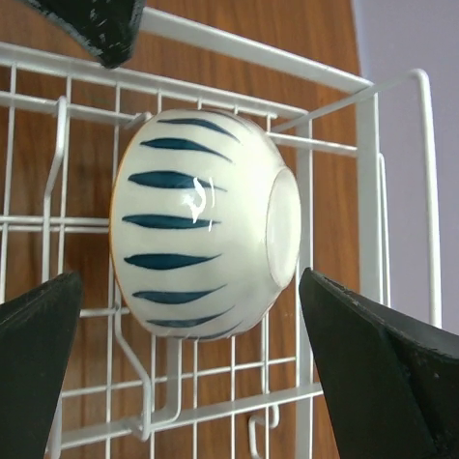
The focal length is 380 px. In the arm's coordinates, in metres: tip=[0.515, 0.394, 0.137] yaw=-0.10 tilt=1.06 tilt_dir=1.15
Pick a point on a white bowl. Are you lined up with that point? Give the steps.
White bowl: at (206, 213)
Going straight down, the gripper lands at: (189, 278)
Offset right in the picture ≈ -0.002 m
Offset up in the picture ≈ 0.024 m
Picture right, in the arm's axes = (cos(yaw), sin(yaw)) = (cos(-0.10), sin(-0.10)) = (0.995, -0.100)
Picture up, in the arm's axes = (-sin(yaw), cos(yaw)) = (0.100, 0.995)
Move = offset right × picture right + offset up × picture up = -0.002 × (0.995, -0.100) + 0.024 × (0.100, 0.995) = (0.000, 0.024) m
New position = tip + move = (0.515, 0.394) + (0.000, 0.024) = (0.515, 0.418) m
Length of the move = √(0.000² + 0.024²) = 0.024 m
Lined up (within 0.02 m)? 0.024 ≥ 0.02, so no
